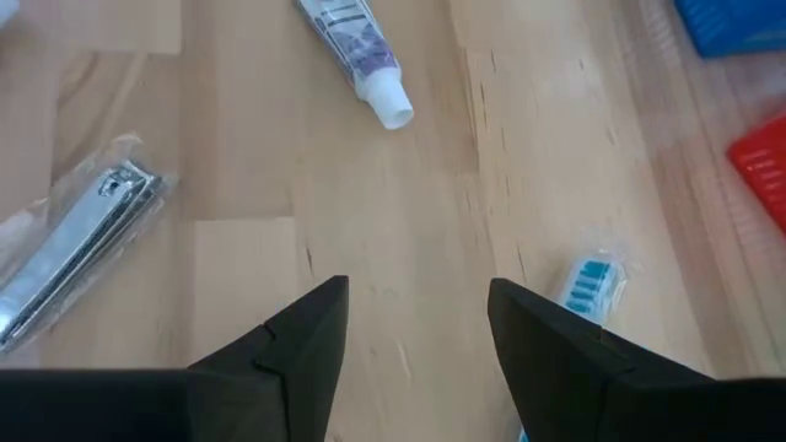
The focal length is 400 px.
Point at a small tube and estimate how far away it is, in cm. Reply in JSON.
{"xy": [348, 49], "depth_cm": 18.0}
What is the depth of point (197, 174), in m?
0.17
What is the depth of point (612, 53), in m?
0.25
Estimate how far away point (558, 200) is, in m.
0.21
